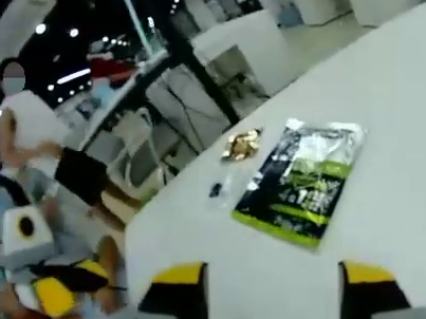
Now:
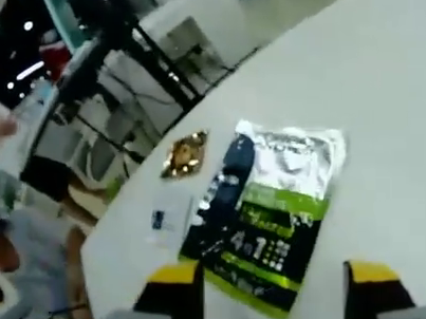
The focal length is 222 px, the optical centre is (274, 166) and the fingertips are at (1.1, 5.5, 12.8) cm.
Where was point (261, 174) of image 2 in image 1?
[305, 152]
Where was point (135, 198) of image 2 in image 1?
[192, 178]
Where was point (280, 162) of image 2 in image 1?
[319, 144]
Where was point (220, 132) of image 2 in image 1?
[272, 129]
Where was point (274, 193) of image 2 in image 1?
[314, 163]
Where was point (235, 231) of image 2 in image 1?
[283, 189]
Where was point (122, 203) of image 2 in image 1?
[178, 184]
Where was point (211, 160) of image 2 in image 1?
[265, 147]
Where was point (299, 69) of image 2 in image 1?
[336, 86]
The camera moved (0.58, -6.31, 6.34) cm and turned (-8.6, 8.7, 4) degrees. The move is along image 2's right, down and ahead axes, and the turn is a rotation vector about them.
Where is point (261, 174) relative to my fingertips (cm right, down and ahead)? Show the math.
Match in image 1: (305, 152)
Lens distortion: small
Without the rotation = (305, 152) rotated by (8.6, -8.7, -4) degrees = (269, 117)
Parallax in y = 117 − 174 = -57 px
Pixels from centre = 117 − 166 = -49 px
Depth = (focal length × move down − pixels from centre × move ahead) / parallax = (222 × (-6.31) − (-49) × 6.34) / (-57) = (-1400.82 − (-310.66)) / (-57) = -1090.16 / (-57) = 19.1 cm
Right of the camera = (x − centre x) × depth / focal length = (261 − 274) × 19.1 / 222 = -1.1 cm
Down from the camera = (y − centre y) × depth / focal length = (174 − 166) × 19.1 / 222 = 0.7 cm
Offset = (right, down, depth) − fingertips = (-1.1, 0.7, 19.1) − (1.1, 5.5, 12.8) = (-2.2, -4.8, 6.3) cm
Is that point where the fingertips would close? no
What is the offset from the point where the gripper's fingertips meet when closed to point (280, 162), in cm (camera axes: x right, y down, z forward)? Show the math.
Match in image 1: (319, 144)
Lens distortion: small
Without the rotation = (319, 144) rotated by (8.6, -8.7, -4) degrees = (283, 108)
Parallax in y = 108 − 162 = -54 px
Pixels from centre = 108 − 166 = -58 px
Depth = (focal length × move down − pixels from centre × move ahead) / parallax = (222 × (-6.31) − (-58) × 6.34) / (-54) = (-1400.82 − (-367.72)) / (-54) = -1033.1 / (-54) = 19.1 cm
Right of the camera = (x − centre x) × depth / focal length = (280 − 274) × 19.1 / 222 = 0.5 cm
Down from the camera = (y − centre y) × depth / focal length = (162 − 166) × 19.1 / 222 = -0.3 cm
Offset = (right, down, depth) − fingertips = (0.5, -0.3, 19.1) − (1.1, 5.5, 12.8) = (-0.6, -5.8, 6.3) cm
Is that point where the fingertips would close? no
